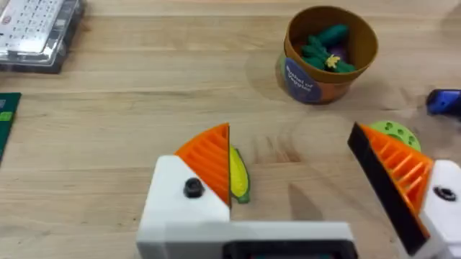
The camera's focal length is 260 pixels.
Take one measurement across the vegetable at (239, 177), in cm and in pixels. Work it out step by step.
Actual size ~ 8.0 cm
Edges: (239, 152), (239, 203)
Size in pixels = 203 - 152 = 51 px
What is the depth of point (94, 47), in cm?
53.2
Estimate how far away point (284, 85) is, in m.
0.496
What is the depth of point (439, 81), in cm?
51.7
